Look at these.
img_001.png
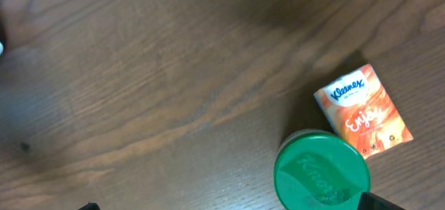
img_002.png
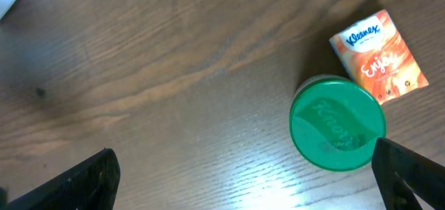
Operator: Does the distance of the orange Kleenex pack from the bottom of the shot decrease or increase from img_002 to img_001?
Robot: Decrease.
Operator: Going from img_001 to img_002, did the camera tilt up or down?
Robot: Down.
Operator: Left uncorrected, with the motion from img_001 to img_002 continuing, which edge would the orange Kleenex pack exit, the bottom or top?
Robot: Top.
